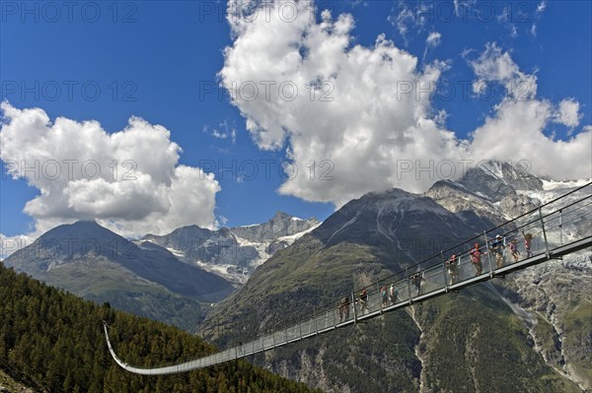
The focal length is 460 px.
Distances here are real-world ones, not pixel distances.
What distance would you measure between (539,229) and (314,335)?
88.1ft

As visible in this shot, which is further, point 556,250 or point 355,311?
point 355,311

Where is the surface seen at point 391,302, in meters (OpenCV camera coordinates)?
(7.90, 8.84, 38.56)

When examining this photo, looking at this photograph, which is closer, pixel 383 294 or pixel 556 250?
pixel 556 250

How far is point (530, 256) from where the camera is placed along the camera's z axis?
27.7 metres

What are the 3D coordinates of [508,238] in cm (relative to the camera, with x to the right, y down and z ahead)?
(1355, 270, 2961)

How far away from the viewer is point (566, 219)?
80.0 feet

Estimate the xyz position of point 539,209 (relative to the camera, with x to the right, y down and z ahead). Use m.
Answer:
(13.18, 0.69, 25.17)

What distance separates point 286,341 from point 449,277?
2550cm

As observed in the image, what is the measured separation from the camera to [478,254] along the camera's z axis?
31328mm

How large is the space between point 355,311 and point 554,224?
819 inches

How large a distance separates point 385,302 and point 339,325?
6637mm

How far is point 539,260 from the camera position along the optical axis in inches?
1080

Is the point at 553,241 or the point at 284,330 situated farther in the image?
the point at 284,330

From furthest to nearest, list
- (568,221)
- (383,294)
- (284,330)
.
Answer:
(284,330) > (383,294) > (568,221)

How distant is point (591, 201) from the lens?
2320cm

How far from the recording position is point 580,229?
22219mm

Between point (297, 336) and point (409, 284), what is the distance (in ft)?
61.6

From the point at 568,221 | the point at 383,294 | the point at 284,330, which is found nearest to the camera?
the point at 568,221

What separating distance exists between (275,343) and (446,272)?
29322 mm

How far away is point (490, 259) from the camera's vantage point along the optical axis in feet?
99.8

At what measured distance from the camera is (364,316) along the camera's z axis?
40812 mm

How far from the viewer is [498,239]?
29703 millimetres
